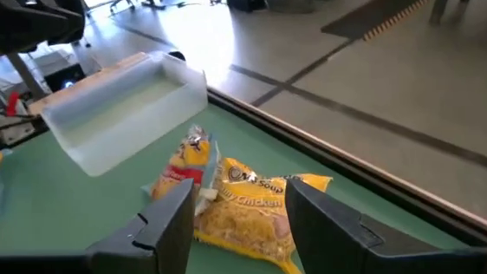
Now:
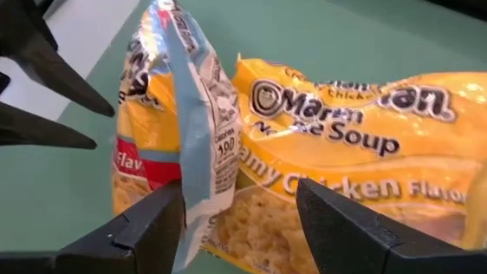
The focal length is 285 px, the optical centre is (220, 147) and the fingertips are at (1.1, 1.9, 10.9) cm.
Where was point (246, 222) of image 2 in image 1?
[218, 216]
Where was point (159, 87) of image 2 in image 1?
[203, 145]
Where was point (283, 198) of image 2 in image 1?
[236, 205]
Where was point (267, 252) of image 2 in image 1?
[225, 229]
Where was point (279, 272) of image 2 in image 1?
[229, 237]
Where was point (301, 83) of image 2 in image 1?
[250, 171]
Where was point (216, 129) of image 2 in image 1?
[220, 162]
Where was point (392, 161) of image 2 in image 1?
[279, 195]
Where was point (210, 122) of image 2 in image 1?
[217, 159]
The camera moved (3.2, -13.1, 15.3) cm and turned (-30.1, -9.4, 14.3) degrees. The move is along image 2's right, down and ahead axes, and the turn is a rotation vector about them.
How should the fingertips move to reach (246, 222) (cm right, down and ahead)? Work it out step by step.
In image 1: (218, 216)
Lens distortion: small
Corrected for the turn = (218, 216) rotated by (30.1, 9.4, -14.3) degrees = (264, 56)
Parallax in y = 56 − 222 = -166 px
Pixels from centre = 56 − 147 = -91 px
Depth = (focal length × move down − pixels from centre × move ahead) ÷ parallax = (285 × (-13.1) − (-91) × 15.3) ÷ (-166) = (-3733.5 − (-1392.3)) ÷ (-166) = -2341.2 ÷ (-166) = 14.1 cm
Right of the camera = (x − centre x) × depth ÷ focal length = (246 − 220) × 14.1 ÷ 285 = 1.3 cm
Down from the camera = (y − centre y) × depth ÷ focal length = (222 − 147) × 14.1 ÷ 285 = 3.7 cm
Offset = (right, down, depth) − fingertips = (1.3, 3.7, 14.1) − (1.1, 1.9, 10.9) = (0.2, 1.8, 3.2) cm
Is that point where the fingertips would close? no
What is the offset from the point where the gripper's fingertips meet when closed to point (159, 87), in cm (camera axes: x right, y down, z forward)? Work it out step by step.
In image 1: (203, 145)
Lens distortion: small
Corrected for the turn = (203, 145) rotated by (30.1, 9.4, -14.3) degrees = (230, -21)
Parallax in y = -21 − 87 = -108 px
Pixels from centre = -21 − 147 = -168 px
Depth = (focal length × move down − pixels from centre × move ahead) ÷ parallax = (285 × (-13.1) − (-168) × 15.3) ÷ (-108) = (-3733.5 − (-2570.4)) ÷ (-108) = -1163.1 ÷ (-108) = 10.8 cm
Right of the camera = (x − centre x) × depth ÷ focal length = (159 − 220) × 10.8 ÷ 285 = -2.3 cm
Down from the camera = (y − centre y) × depth ÷ focal length = (87 − 147) × 10.8 ÷ 285 = -2.3 cm
Offset = (right, down, depth) − fingertips = (-2.3, -2.3, 10.8) − (1.1, 1.9, 10.9) = (-3.4, -4.2, -0.1) cm
Is that point where the fingertips would close? no
